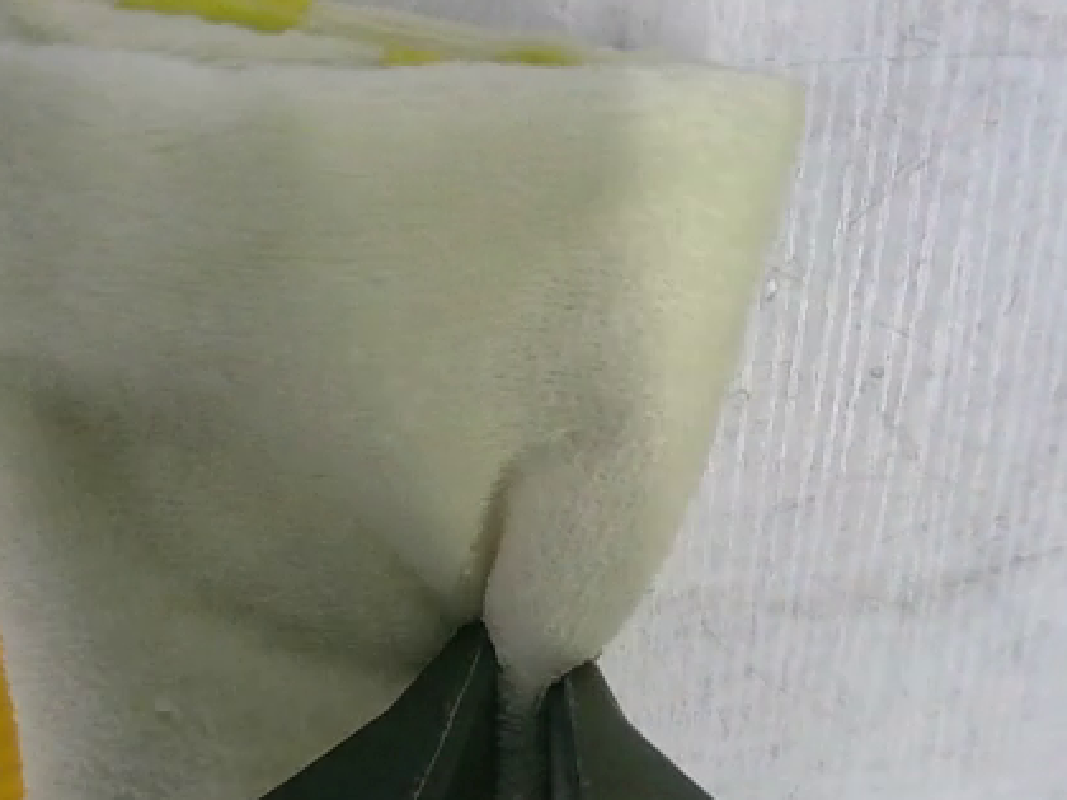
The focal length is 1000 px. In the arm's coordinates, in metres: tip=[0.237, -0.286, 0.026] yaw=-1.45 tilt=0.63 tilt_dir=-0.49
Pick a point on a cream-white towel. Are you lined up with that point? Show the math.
Cream-white towel: at (311, 366)
Going straight down, the gripper lands at: (494, 623)
Offset right in the image ≈ -0.028 m
Offset up in the image ≈ 0.046 m
Image right, in the arm's axes = (cos(yaw), sin(yaw)) = (cos(-1.45), sin(-1.45)) = (0.121, -0.993)
Image up, in the arm's axes = (-sin(yaw), cos(yaw)) = (0.993, 0.121)
Move = offset right × image right + offset up × image up = -0.028 × (0.121, -0.993) + 0.046 × (0.993, 0.121) = (0.042, 0.033) m
Target = tip + move = (0.237, -0.286) + (0.042, 0.033) = (0.279, -0.253) m
Length of the move = √(0.042² + 0.033²) = 0.053 m
Lined up (within 0.02 m)? 0.053 ≥ 0.02, so no
